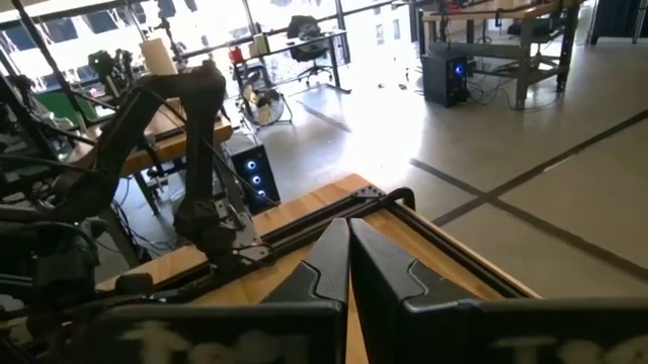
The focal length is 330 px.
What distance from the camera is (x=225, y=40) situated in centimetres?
428.5

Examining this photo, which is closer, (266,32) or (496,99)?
(496,99)

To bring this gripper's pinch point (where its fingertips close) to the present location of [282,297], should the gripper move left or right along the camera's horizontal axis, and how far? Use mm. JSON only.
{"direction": "left", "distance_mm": 18}

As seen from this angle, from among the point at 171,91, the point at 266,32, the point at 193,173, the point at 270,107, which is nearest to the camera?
the point at 171,91

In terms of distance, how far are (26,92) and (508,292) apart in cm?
185.0

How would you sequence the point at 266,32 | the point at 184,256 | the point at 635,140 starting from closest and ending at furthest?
the point at 184,256
the point at 635,140
the point at 266,32

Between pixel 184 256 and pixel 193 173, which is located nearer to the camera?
pixel 193 173

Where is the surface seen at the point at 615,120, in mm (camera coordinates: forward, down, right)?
(2525, -449, 2276)

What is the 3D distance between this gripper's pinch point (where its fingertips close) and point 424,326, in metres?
0.058

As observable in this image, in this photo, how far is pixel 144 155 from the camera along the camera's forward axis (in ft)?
4.752

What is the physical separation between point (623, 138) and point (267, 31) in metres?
3.913

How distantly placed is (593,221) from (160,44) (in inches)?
107.89

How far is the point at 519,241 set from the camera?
1701 mm

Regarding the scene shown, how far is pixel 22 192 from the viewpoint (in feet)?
4.521

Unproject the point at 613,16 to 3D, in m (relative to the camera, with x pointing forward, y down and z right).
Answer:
(4.015, -1.994, 3.585)

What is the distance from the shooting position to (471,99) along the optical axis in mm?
3467

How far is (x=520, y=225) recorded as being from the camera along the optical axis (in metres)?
1.792

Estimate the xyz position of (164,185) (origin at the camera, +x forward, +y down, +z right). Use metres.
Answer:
(2.788, 0.058, -1.335)

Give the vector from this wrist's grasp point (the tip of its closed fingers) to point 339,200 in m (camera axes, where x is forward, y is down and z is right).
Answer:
(0.682, 0.034, 0.032)

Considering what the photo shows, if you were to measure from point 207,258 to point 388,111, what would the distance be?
3273 millimetres

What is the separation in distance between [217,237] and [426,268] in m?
0.581

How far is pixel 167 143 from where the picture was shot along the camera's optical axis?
1534mm

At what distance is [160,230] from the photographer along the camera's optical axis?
95.41 inches

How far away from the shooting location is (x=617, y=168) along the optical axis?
204.2cm

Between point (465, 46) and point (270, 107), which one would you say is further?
point (270, 107)

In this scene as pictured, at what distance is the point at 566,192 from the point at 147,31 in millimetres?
4265

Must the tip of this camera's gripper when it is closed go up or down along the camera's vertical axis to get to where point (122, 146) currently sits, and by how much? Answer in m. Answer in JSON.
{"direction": "up", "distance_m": 0.066}
